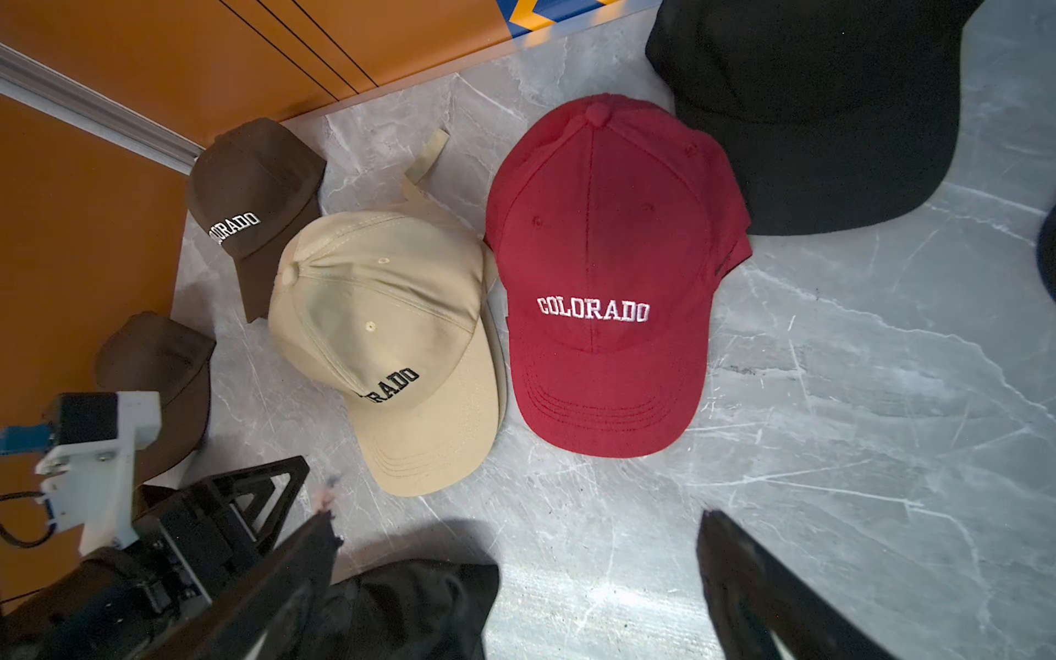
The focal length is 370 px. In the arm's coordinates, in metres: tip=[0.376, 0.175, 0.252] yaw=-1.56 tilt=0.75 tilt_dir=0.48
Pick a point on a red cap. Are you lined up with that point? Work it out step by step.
Red cap: pixel (606, 273)
Spot straight below the gripper: (620, 446)
Offset right in the image: about 0.004 m
Offset up in the image: about 0.106 m
Image right, in the arm's axes = (cos(yaw), sin(yaw)) = (cos(-1.56), sin(-1.56)) = (0.011, -1.000)
Image up, in the arm's axes = (-sin(yaw), cos(yaw)) = (1.000, 0.011)
Move = offset right * image right + offset up * image up = 0.004 * (0.011, -1.000) + 0.106 * (1.000, 0.011) = (0.106, -0.003) m
Target = tip + move = (0.376, 0.175) + (0.106, -0.003) = (0.482, 0.172) m
Distance to move = sqrt(0.106^2 + (-0.003)^2) = 0.106 m
Lined up (within 0.02 m)? 0.106 >= 0.02, so no
